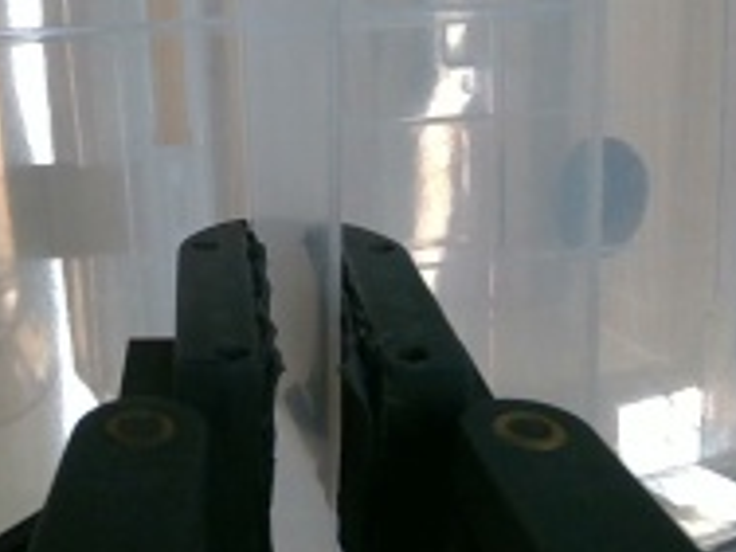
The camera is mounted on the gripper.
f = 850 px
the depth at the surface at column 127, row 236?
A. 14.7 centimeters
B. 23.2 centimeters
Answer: B
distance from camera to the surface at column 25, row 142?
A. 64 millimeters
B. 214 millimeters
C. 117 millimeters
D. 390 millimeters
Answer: B
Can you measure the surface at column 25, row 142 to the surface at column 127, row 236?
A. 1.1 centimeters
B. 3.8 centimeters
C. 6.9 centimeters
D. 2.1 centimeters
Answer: B
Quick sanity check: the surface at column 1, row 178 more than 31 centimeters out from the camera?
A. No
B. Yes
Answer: A
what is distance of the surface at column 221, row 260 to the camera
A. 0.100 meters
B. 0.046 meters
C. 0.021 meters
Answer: A
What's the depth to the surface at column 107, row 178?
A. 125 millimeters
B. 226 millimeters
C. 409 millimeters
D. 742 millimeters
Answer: B
